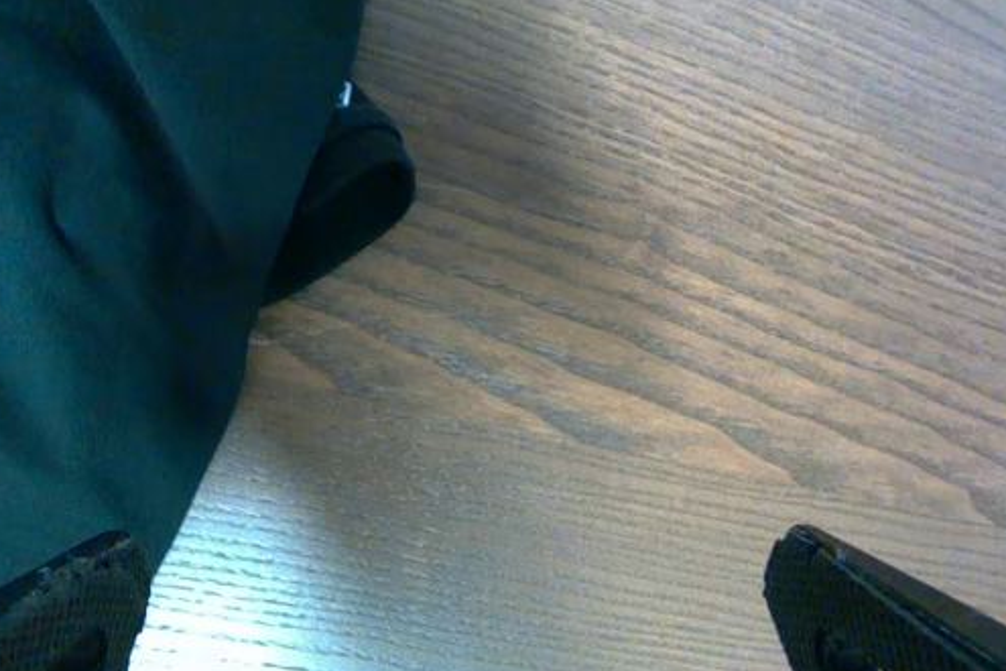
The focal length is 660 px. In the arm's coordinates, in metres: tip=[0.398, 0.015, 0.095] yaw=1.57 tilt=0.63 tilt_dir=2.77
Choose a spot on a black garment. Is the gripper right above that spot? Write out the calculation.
Black garment: at (70, 114)
Where the gripper would land: (366, 486)
Error right in the picture: about -0.077 m
Error up in the picture: about 0.092 m
Picture right, in the arm's axes = (cos(yaw), sin(yaw)) = (cos(1.57), sin(1.57)) = (0.001, 1.000)
Picture up, in the arm's axes = (-sin(yaw), cos(yaw)) = (-1.000, 0.001)
Move = error right * picture right + error up * picture up = -0.077 * (0.001, 1.000) + 0.092 * (-1.000, 0.001) = (-0.092, -0.077) m
Goal = tip + move = (0.398, 0.015) + (-0.092, -0.077) = (0.306, -0.062) m
Distance to move = sqrt((-0.092)^2 + (-0.077)^2) = 0.120 m
Lined up (within 0.02 m)? 0.120 >= 0.02, so no
